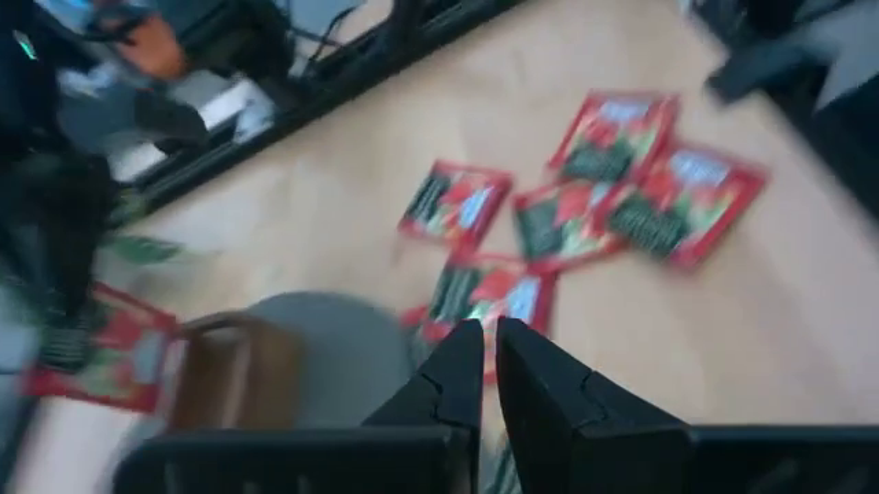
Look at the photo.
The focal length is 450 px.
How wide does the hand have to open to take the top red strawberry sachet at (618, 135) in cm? 6.8 centimetres.
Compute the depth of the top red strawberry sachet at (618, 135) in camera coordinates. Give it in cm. 29.5 centimetres.
